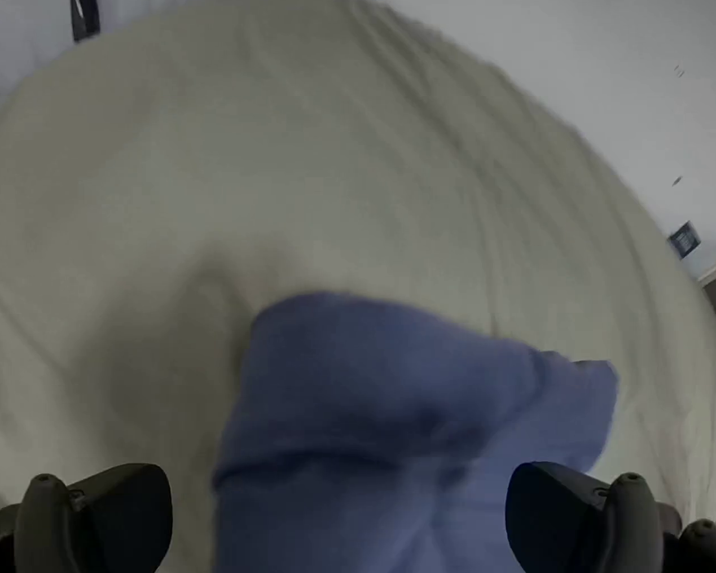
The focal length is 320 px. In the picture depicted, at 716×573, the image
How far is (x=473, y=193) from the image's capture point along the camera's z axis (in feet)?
0.893

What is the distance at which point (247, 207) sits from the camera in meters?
0.177

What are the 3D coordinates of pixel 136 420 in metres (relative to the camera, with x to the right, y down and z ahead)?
(-0.108, 0.064, 0.122)

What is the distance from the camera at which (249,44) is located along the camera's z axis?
278 millimetres

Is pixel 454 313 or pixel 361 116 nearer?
pixel 454 313

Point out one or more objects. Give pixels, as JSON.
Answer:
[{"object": "folded blue short-sleeved shirt", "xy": [386, 465]}]

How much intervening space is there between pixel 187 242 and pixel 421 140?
229 mm

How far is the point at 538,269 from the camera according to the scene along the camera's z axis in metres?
0.262

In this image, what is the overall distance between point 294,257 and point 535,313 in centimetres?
18.9

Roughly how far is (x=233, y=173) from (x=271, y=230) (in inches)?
1.97

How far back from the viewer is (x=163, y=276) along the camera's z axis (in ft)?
0.459

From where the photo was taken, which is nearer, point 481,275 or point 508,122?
point 481,275

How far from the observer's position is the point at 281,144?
0.693ft

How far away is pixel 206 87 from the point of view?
217 mm

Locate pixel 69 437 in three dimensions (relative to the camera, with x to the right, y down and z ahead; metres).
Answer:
(-0.144, 0.072, 0.103)

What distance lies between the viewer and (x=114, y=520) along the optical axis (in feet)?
0.143

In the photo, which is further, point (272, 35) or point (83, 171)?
point (272, 35)

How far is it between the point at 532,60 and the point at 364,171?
3.198ft
